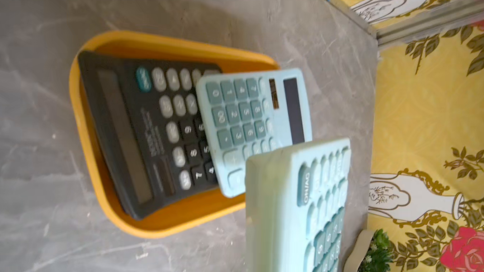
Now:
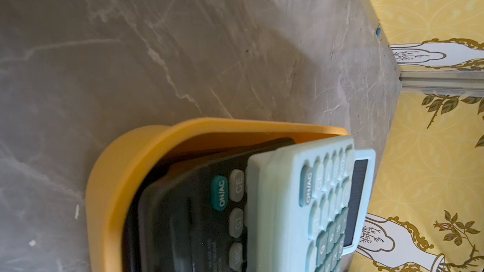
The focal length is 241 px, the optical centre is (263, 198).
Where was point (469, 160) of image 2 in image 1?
[464, 90]
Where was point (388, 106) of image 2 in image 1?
[363, 61]
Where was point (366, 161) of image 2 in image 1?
[295, 79]
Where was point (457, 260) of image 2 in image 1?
[477, 194]
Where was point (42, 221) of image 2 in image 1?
[57, 123]
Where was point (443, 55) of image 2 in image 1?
out of view
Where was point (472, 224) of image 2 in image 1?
[483, 153]
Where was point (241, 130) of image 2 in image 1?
[151, 40]
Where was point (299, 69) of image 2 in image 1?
[235, 29]
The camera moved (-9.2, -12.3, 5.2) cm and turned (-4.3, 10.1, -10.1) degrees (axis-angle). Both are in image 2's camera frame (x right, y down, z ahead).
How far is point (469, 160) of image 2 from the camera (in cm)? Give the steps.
Same point in image 1: (464, 90)
Lens distortion: small, but non-square pixels can throw off triangulation
Depth by eye ≈ 59.9 cm
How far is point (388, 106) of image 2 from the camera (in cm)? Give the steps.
Same point in image 1: (363, 61)
Lens distortion: small, but non-square pixels can throw off triangulation
Depth by eye ≈ 55.9 cm
